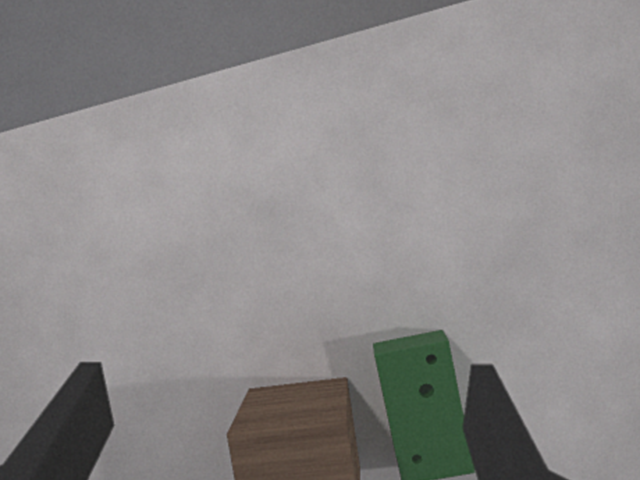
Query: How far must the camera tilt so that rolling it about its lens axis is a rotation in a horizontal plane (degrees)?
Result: 7
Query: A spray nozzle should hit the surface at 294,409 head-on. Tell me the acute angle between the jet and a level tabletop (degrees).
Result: 0
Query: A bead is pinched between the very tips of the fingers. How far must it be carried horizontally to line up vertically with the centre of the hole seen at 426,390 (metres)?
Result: 0.08
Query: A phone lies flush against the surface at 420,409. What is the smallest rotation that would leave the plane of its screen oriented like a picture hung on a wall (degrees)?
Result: 90
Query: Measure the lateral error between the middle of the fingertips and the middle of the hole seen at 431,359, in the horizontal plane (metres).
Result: 0.07
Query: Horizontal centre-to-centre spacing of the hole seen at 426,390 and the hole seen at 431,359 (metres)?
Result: 0.02
